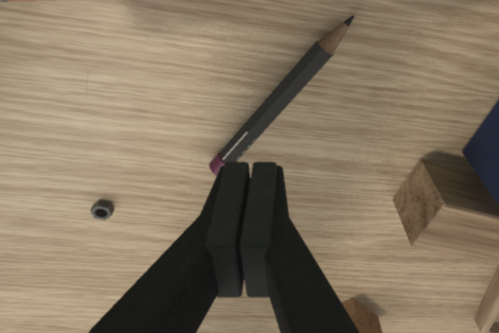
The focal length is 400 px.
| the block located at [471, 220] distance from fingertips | 5.4 in |
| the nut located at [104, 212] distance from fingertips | 5.9 in |
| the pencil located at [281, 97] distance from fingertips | 3.1 in |
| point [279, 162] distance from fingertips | 4.2 in |
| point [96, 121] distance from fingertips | 4.7 in |
